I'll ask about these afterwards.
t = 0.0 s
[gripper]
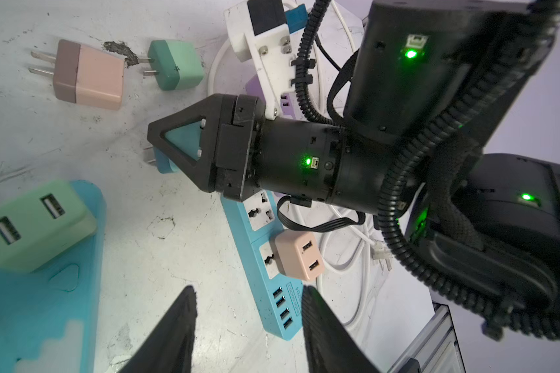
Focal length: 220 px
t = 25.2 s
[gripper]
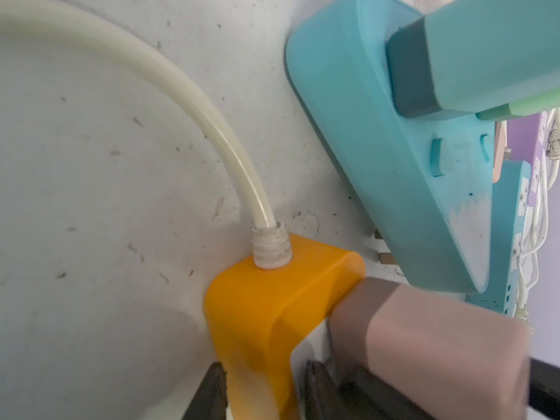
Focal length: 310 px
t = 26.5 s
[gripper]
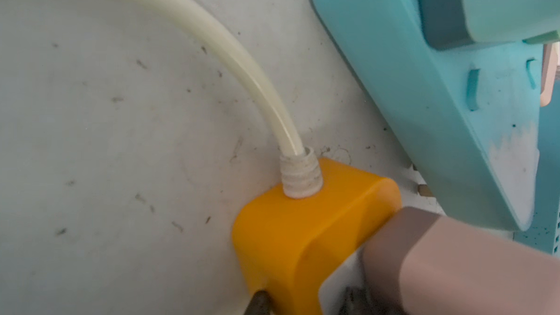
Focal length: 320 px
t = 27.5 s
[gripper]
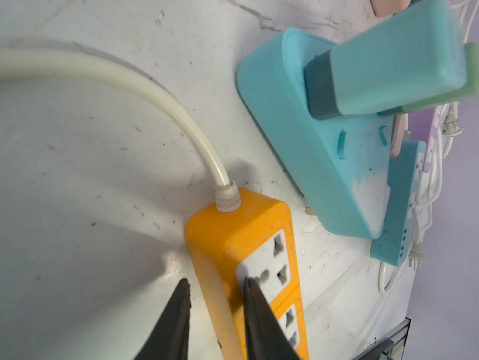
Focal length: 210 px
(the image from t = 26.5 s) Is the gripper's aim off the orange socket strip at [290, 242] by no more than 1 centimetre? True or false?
false
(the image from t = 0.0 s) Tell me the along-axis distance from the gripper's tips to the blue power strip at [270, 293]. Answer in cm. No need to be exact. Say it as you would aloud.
nine centimetres
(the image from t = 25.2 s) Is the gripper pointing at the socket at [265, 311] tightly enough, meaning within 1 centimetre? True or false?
false
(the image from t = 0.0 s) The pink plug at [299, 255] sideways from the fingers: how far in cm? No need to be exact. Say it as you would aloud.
four centimetres to the right
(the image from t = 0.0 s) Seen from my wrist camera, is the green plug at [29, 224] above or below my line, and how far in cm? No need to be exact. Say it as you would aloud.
two centimetres up
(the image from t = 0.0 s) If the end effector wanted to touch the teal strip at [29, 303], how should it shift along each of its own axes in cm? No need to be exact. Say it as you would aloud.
thirteen centimetres to the left, three centimetres down, two centimetres forward
